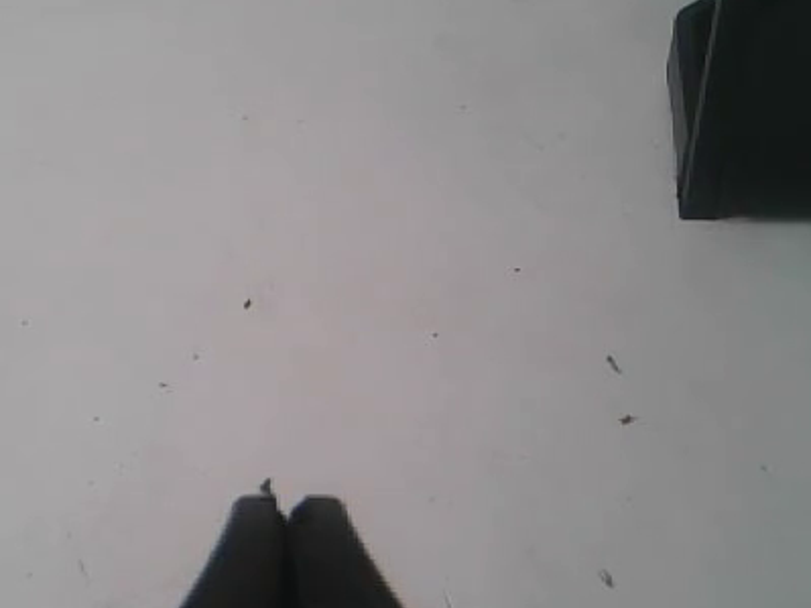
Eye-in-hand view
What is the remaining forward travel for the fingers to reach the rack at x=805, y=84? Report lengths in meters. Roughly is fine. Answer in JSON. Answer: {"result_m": 0.30}
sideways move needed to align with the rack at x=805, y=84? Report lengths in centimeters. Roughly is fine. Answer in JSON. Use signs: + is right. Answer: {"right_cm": 21}
